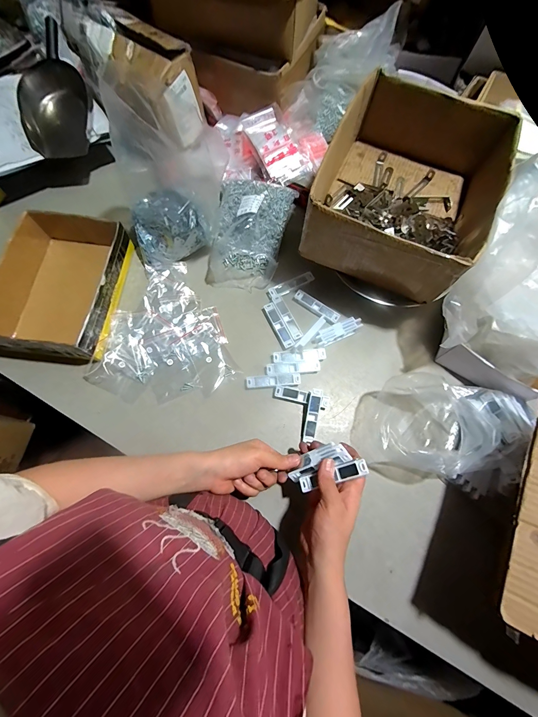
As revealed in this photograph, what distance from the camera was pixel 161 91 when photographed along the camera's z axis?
54.6 centimetres

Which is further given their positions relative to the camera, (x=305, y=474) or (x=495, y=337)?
(x=495, y=337)

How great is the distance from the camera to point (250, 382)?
0.53 m

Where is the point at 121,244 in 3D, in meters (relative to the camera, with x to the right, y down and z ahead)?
(-0.273, -0.211, 0.556)

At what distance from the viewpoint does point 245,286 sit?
0.59 m

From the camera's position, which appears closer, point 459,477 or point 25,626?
point 25,626

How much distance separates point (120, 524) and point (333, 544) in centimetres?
23.5

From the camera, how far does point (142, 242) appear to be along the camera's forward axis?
556 mm

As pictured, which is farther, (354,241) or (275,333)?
(275,333)

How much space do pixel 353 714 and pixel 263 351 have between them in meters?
0.46

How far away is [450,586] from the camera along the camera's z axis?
1.427 feet

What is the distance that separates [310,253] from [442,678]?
93.1cm

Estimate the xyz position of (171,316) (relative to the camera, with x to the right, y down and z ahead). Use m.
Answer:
(-0.181, -0.078, 0.556)

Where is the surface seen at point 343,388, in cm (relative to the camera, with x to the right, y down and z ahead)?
(13.3, 5.4, 53.5)

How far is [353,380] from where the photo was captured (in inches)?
21.29

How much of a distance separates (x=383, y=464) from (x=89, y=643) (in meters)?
0.44

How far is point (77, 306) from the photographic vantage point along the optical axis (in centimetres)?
66.2

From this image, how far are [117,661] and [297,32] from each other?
36.18 inches

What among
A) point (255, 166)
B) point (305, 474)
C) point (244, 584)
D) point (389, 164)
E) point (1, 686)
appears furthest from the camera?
point (255, 166)

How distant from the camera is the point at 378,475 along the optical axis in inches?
19.47

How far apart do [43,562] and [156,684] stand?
0.10 metres

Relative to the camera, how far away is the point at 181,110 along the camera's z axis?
598mm

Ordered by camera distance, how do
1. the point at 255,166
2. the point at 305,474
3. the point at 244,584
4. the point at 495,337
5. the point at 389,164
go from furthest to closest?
1. the point at 255,166
2. the point at 389,164
3. the point at 495,337
4. the point at 305,474
5. the point at 244,584
